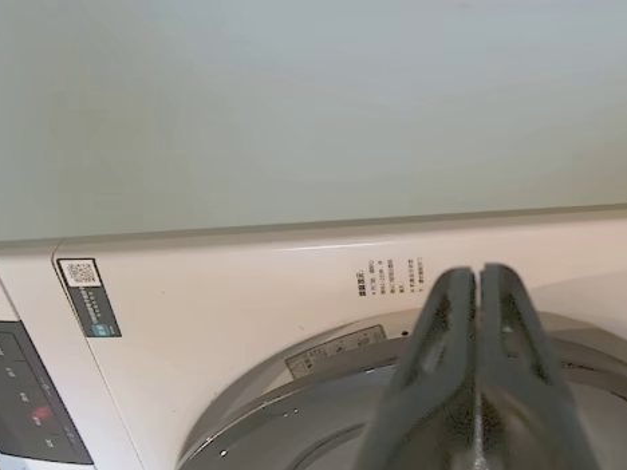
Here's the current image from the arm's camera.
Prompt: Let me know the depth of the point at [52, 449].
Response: 56.8 centimeters

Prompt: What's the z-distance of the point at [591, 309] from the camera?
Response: 44.5 centimeters

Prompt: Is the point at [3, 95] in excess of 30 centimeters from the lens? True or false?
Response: true

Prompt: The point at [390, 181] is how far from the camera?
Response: 40.6 centimeters

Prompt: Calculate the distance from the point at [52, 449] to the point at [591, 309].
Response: 42.3 centimeters

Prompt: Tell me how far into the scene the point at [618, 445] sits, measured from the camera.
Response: 47.5 centimeters

